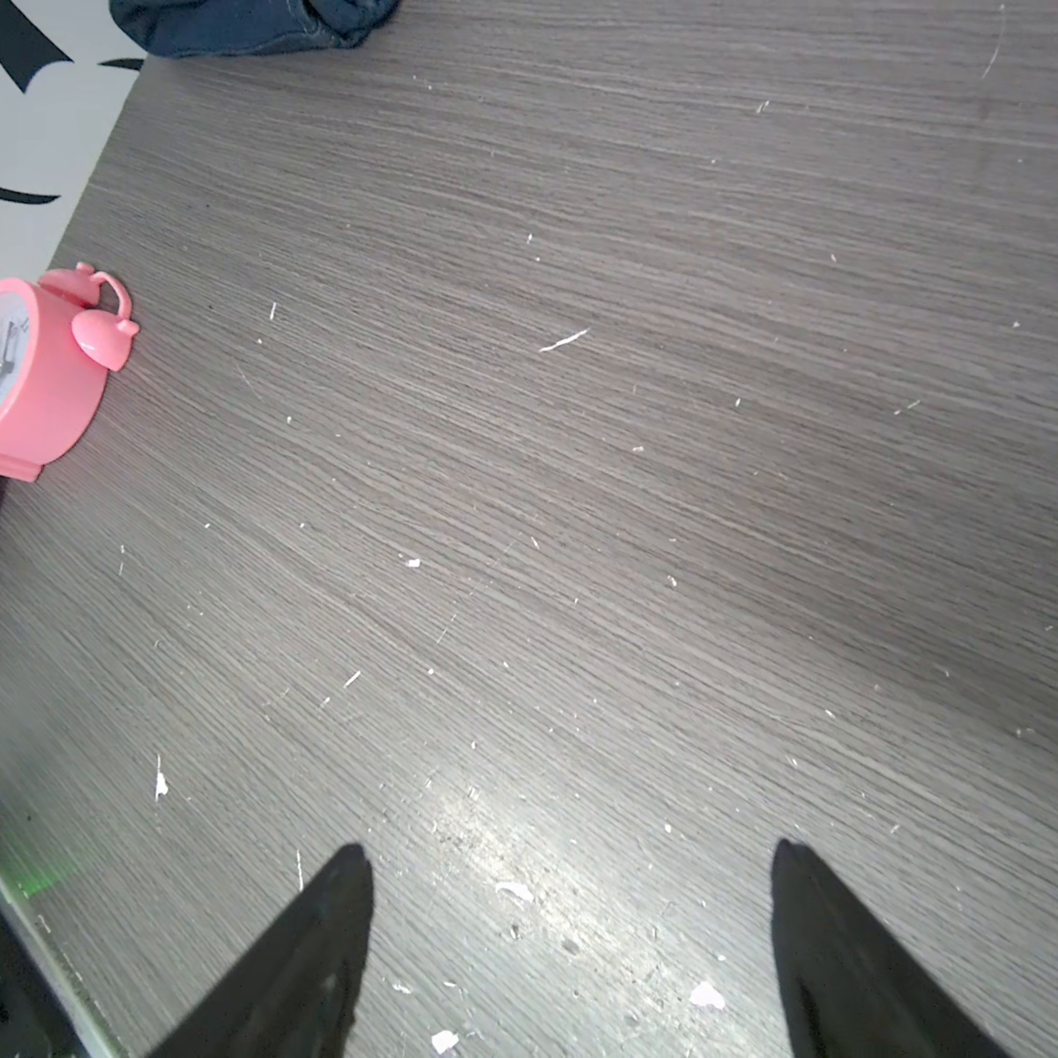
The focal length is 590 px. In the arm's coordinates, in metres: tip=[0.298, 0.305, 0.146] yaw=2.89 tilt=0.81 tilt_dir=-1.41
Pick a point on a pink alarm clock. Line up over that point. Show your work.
Pink alarm clock: pixel (32, 354)
Going straight down, the gripper lands at: (713, 775)
Offset right in the image ≈ -0.374 m
Offset up in the image ≈ 0.213 m
Image right, in the arm's axes = (cos(yaw), sin(yaw)) = (cos(2.89), sin(2.89)) = (-0.969, 0.249)
Image up, in the arm's axes = (-sin(yaw), cos(yaw)) = (-0.249, -0.969)
Move = offset right × image right + offset up × image up = -0.374 × (-0.969, 0.249) + 0.213 × (-0.249, -0.969) = (0.309, -0.300) m
New position = tip + move = (0.298, 0.305) + (0.309, -0.300) = (0.607, 0.005) m
Length of the move = √(0.309² + (-0.300)²) = 0.431 m
Already lined up (within 0.02 m)? 0.431 ≥ 0.02, so no
